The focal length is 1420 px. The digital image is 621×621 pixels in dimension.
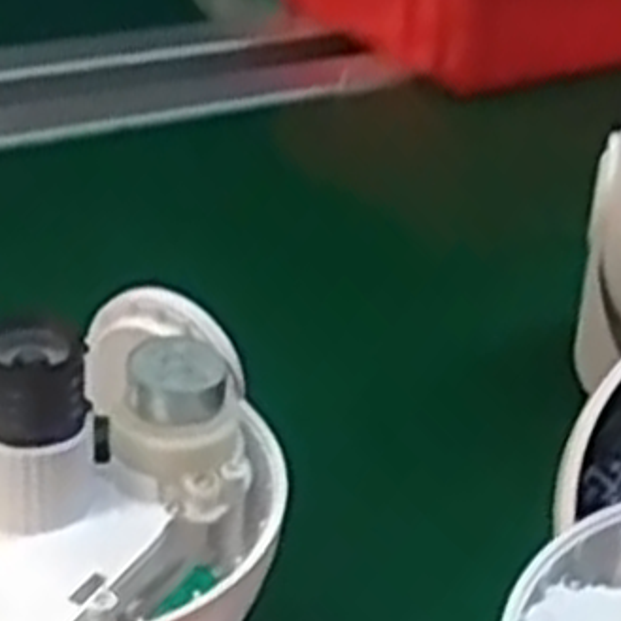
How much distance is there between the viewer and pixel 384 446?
1.918 ft

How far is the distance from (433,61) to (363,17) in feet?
0.192

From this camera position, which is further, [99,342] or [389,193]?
[389,193]

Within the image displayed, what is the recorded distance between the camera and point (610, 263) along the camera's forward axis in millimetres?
488

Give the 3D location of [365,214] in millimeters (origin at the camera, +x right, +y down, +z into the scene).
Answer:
(31, -54, 798)

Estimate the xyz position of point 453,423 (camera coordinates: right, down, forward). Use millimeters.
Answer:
(57, 45, 561)

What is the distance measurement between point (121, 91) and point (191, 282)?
11.5cm

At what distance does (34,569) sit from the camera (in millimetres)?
330

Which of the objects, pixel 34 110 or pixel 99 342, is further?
pixel 34 110

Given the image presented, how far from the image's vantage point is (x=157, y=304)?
1.240 feet

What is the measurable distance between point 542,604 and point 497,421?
0.244 meters

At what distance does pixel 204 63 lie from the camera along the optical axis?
0.853 meters

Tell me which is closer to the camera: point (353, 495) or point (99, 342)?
point (99, 342)

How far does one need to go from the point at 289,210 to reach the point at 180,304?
0.442m

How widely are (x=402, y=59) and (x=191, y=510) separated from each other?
0.537 meters

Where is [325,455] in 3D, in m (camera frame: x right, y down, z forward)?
(0.006, 0.062, 0.608)

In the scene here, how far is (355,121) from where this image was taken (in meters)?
0.801

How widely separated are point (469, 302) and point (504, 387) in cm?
8.3

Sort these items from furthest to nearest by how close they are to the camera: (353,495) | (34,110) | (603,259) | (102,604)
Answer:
(34,110) → (353,495) → (603,259) → (102,604)

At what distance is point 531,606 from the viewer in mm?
299

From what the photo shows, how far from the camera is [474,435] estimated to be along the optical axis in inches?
21.54

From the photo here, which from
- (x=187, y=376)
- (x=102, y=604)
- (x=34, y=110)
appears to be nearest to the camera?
(x=102, y=604)

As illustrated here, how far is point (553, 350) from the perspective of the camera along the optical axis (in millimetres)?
528
